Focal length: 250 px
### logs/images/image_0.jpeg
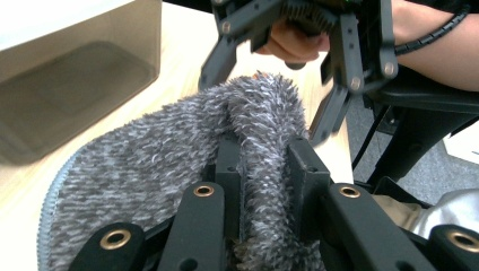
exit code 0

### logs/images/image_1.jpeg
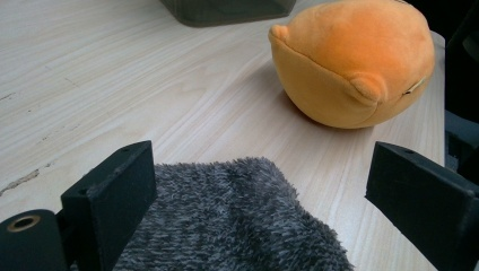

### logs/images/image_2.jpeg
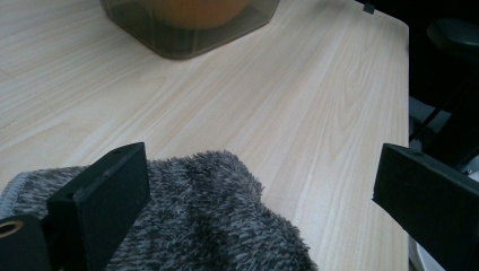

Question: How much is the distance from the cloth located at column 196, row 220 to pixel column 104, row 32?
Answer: 22.5 cm

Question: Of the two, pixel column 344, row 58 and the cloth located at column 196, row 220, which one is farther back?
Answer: Pixel column 344, row 58

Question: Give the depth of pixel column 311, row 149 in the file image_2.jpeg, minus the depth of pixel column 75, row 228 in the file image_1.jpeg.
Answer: 15.3 cm

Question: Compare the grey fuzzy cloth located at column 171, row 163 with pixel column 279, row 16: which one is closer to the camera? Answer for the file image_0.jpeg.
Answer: The grey fuzzy cloth located at column 171, row 163

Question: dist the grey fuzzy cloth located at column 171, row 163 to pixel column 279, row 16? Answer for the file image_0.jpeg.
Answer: 12.0 cm

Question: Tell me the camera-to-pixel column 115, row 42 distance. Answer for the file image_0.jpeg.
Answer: 22.1 cm

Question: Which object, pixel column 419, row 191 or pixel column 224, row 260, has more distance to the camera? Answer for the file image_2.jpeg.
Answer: Pixel column 224, row 260

